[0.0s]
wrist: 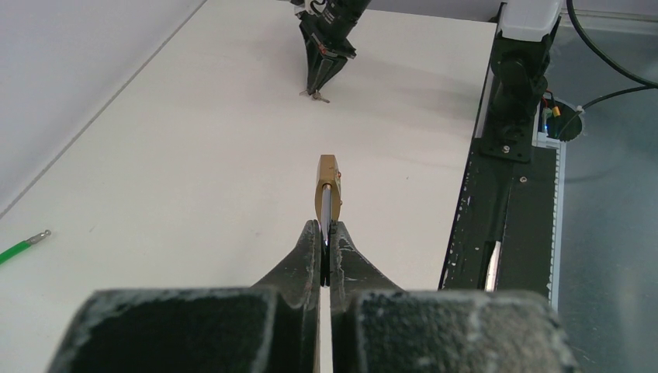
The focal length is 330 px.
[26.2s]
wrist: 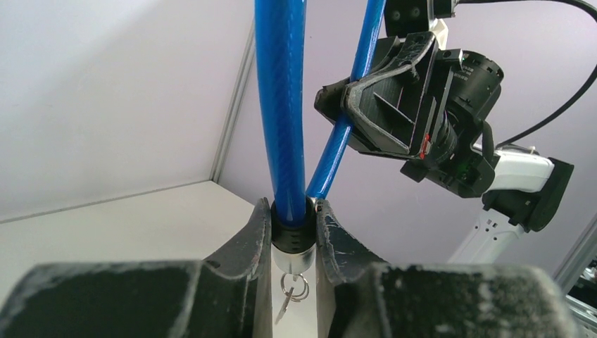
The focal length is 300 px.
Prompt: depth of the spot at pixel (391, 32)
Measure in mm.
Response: 286 millimetres

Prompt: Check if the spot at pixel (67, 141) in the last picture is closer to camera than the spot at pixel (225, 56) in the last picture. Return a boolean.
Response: true

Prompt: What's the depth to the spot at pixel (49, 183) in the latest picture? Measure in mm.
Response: 636 millimetres

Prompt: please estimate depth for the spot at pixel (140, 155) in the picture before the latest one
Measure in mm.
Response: 598 millimetres

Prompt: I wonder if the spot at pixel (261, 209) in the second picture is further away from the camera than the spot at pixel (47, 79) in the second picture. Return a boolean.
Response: false

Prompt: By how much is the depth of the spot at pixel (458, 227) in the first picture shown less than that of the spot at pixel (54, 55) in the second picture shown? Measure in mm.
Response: 101 millimetres

